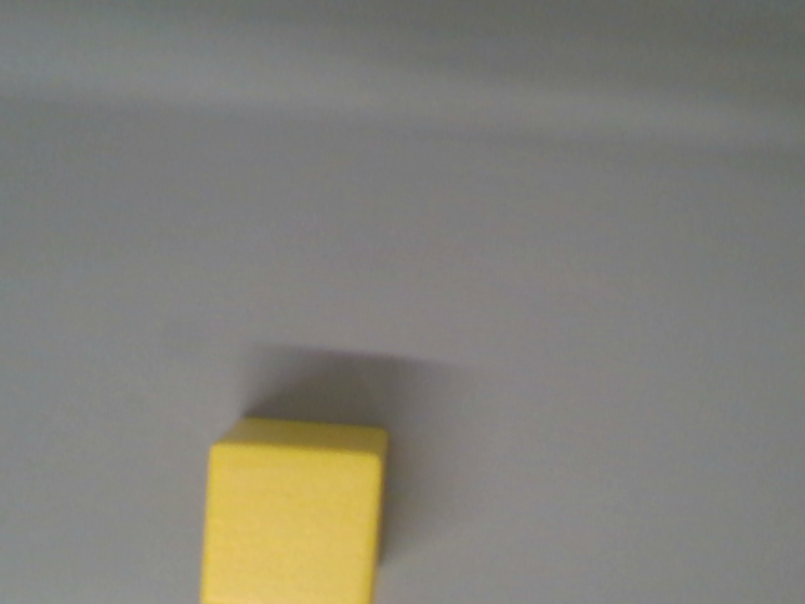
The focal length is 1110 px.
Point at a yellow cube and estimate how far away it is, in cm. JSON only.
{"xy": [295, 488], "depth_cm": 28.0}
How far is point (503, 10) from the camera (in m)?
0.309
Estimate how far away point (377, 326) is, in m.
0.318
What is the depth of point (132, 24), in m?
0.311
